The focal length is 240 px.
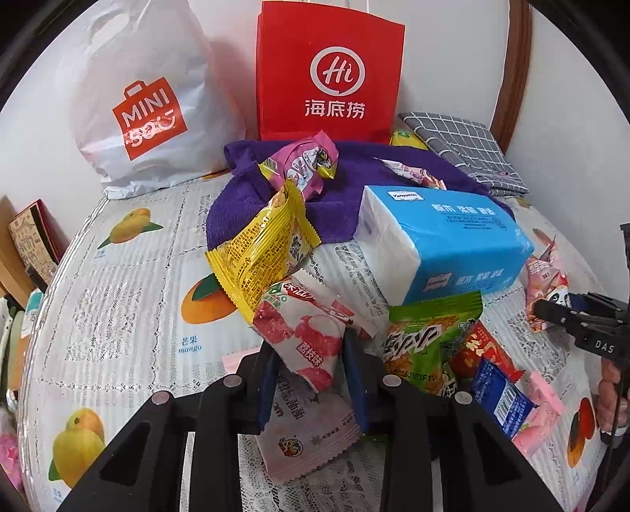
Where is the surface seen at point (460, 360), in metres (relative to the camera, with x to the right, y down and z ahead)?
(0.089, 0.051, 0.116)

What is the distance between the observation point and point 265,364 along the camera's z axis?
8.8 cm

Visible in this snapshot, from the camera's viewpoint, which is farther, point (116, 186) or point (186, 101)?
point (116, 186)

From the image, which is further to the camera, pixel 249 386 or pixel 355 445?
pixel 355 445

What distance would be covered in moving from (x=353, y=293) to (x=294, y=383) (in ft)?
0.28

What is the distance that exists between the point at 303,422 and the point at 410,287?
97 mm

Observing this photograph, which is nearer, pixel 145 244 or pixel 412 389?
pixel 412 389

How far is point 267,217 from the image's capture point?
0.14 metres

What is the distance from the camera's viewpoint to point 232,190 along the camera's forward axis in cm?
19.8

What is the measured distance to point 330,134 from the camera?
339 mm

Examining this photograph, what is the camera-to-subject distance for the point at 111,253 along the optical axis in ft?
0.62

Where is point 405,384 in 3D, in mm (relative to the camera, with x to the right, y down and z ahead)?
(33, 38, 73)

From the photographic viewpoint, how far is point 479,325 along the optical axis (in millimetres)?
130

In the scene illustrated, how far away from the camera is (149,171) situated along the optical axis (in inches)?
10.27

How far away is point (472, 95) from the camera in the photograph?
1.320 ft

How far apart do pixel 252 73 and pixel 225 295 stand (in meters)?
0.39

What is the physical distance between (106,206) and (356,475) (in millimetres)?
422

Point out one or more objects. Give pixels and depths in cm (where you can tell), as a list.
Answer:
- white plastic bag (142,98): 18.5 cm
- white wall (445,59)
- red paper bag (329,71): 25.8 cm
